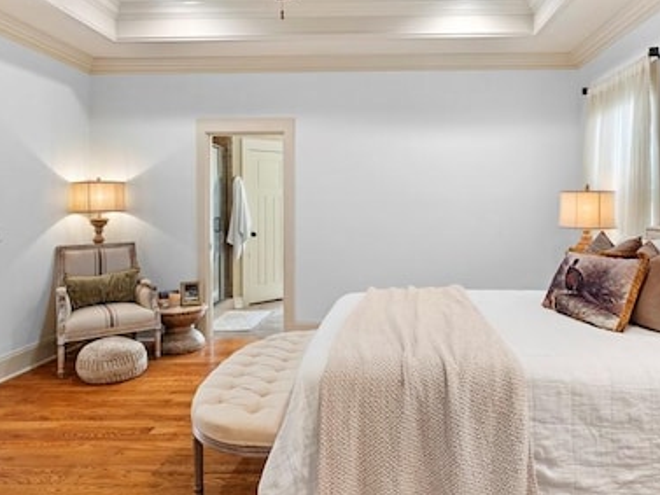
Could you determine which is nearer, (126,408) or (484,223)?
(126,408)

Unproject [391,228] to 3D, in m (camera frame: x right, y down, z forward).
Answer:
(0.59, -0.19, 4.63)

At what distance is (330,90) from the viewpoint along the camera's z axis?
15.1ft

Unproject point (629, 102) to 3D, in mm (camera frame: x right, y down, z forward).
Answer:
(2112, -1021, 3218)

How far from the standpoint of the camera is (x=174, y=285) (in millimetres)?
4952

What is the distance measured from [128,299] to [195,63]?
2202mm

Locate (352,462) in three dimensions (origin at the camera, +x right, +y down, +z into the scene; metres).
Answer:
(0.09, 0.70, 1.73)

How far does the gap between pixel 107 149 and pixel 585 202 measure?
428 centimetres

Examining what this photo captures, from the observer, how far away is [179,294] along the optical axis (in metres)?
4.70

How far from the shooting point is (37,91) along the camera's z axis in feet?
13.9

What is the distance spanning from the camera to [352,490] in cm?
173

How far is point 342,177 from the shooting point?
4661 mm

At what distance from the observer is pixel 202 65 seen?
4.70 metres

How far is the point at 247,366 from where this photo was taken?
8.50 ft

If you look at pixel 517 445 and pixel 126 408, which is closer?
pixel 517 445

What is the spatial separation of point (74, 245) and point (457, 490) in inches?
158

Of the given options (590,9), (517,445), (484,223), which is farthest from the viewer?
(484,223)

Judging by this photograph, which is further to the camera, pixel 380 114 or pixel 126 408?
pixel 380 114

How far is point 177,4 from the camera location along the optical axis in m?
4.09

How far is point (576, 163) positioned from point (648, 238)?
58.0 inches

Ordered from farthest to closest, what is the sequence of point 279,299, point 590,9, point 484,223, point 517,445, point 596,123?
1. point 279,299
2. point 484,223
3. point 596,123
4. point 590,9
5. point 517,445

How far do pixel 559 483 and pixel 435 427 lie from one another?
47 cm

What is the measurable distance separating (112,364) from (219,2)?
9.53 ft
